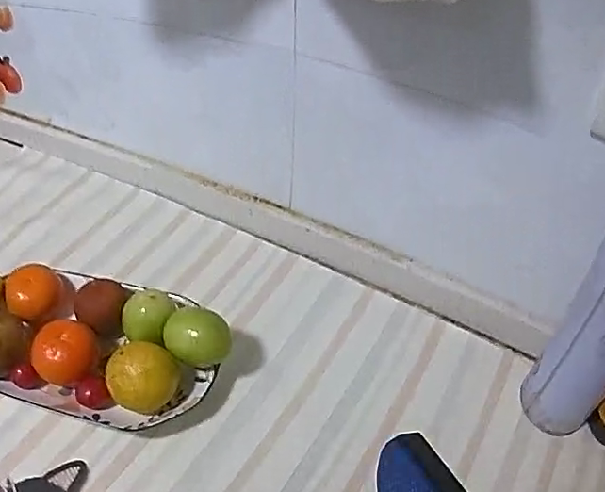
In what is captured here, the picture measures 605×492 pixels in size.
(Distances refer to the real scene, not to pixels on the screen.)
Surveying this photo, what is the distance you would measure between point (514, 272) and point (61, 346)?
42.7 centimetres

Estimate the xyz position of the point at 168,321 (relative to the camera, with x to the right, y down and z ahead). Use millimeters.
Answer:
(-116, 66, 495)

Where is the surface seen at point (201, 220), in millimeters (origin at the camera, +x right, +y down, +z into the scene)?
(-119, -31, 683)

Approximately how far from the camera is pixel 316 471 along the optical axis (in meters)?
0.47

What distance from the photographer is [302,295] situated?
2.002 feet

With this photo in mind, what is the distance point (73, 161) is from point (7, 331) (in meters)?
0.34

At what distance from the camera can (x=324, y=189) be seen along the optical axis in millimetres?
598

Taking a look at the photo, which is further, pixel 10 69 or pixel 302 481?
pixel 10 69

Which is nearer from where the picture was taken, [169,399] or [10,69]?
[169,399]

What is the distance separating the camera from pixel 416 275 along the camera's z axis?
592 millimetres

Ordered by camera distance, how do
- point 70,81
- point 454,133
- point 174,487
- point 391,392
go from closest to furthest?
point 174,487
point 454,133
point 391,392
point 70,81

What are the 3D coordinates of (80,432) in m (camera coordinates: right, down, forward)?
(-0.192, 0.167, 0.472)

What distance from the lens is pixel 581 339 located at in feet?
1.45

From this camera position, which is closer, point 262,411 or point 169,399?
point 169,399

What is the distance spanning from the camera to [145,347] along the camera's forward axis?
1.545 ft

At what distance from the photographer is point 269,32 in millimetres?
505

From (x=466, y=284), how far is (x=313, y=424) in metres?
0.21

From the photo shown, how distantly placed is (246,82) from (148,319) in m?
0.25

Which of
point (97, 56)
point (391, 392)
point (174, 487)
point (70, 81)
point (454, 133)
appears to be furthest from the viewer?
point (70, 81)

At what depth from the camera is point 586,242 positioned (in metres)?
0.48

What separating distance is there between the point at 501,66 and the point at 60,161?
23.27 inches

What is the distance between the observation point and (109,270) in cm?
61.6

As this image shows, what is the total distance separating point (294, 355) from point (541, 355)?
0.791 ft
